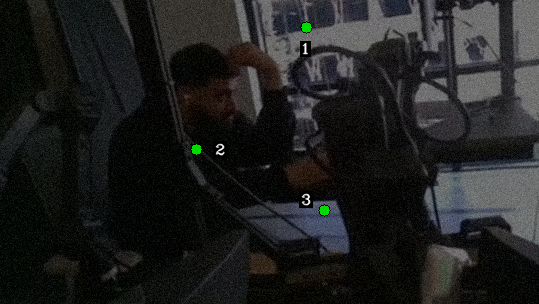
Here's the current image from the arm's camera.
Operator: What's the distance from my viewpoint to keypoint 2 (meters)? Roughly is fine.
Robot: 0.7
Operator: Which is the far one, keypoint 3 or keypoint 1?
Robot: keypoint 1
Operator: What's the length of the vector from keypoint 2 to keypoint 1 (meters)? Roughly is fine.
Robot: 3.0
